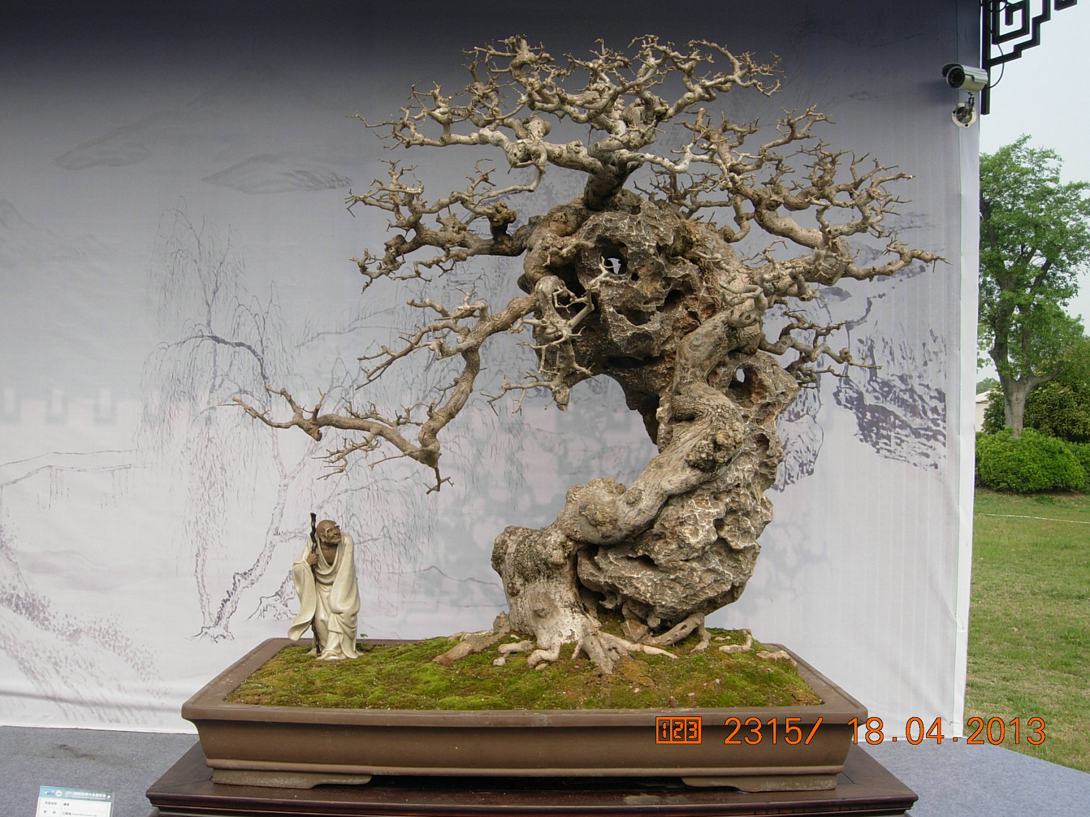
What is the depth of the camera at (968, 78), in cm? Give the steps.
Opposite edges: (941, 71), (988, 81)
Physical size ≈ 14.8 cm
Size in pixels = √((988 − 941)² + (81 − 71)²) = 48 px
Focal length ≈ 1130 px
Distance from the camera = focal length × physical size ÷ size in pixels = 1130 × 14.8 ÷ 48 = 348.4 cm
